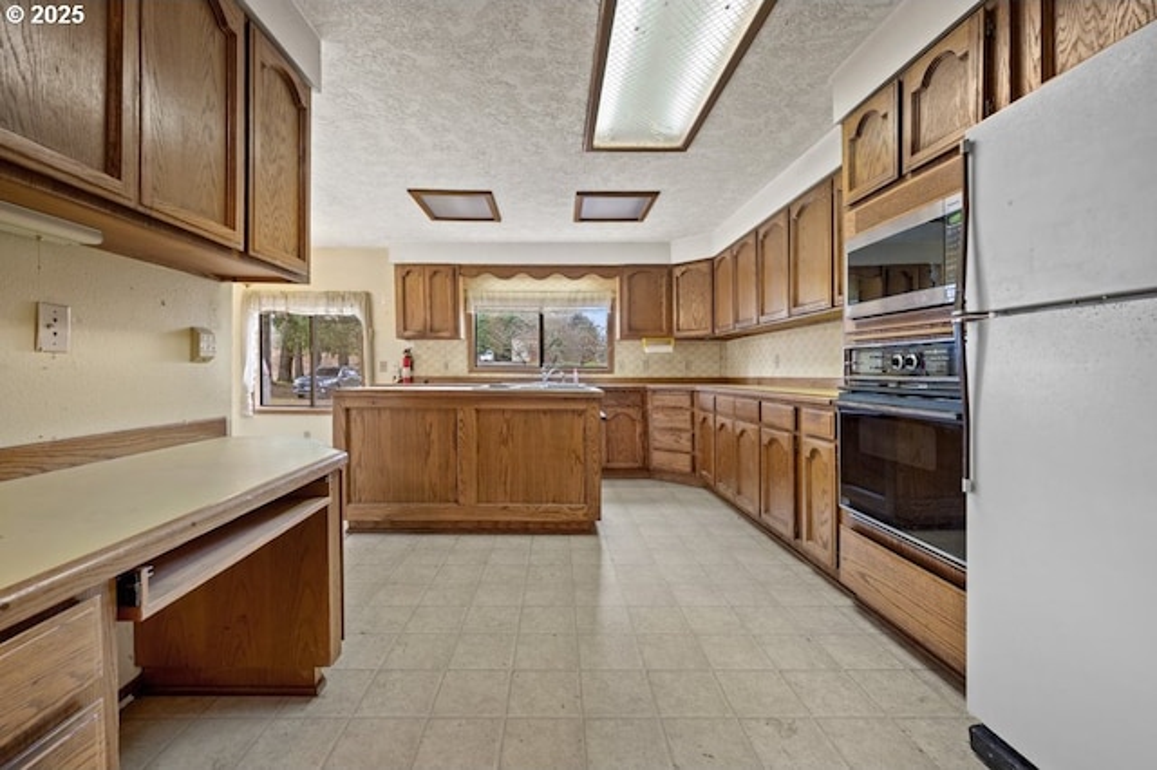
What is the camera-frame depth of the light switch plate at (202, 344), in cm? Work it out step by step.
Edges: (202, 326), (202, 363)
Real span across the line of sight ≈ 13.2 cm
Span in the image = 363 - 326 = 37 px
Focal length ≈ 490 px
Depth = focal length · real span / span in the image = 490 · 13.2 / 37 = 174.8 cm
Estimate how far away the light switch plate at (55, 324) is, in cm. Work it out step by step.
Edges: (52, 302), (52, 353)
Real span across the line of sight ≈ 13.2 cm
Span in the image = 353 - 302 = 51 px
Depth = focal length · real span / span in the image = 490 · 13.2 / 51 = 126.8 cm
